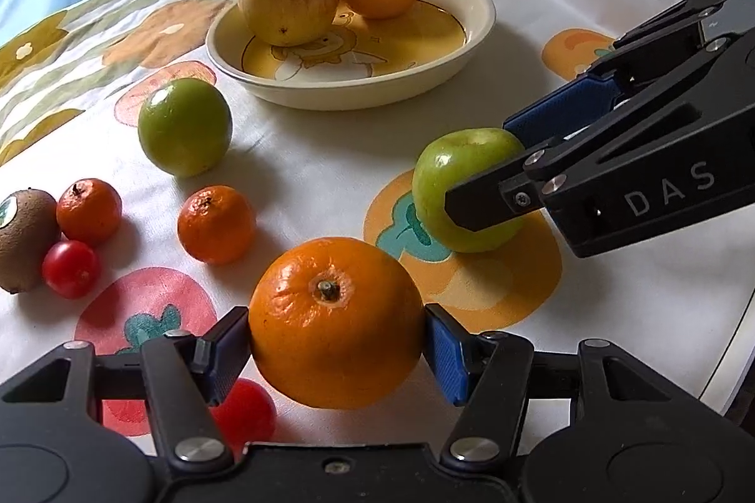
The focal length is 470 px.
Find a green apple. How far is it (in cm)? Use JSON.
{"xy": [183, 122], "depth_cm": 23.1}
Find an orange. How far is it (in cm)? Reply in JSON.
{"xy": [336, 322], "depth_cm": 12.5}
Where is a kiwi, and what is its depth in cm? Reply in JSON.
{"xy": [24, 229], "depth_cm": 20.6}
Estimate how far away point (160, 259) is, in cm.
22.2
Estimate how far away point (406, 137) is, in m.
0.255
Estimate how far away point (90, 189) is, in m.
0.223
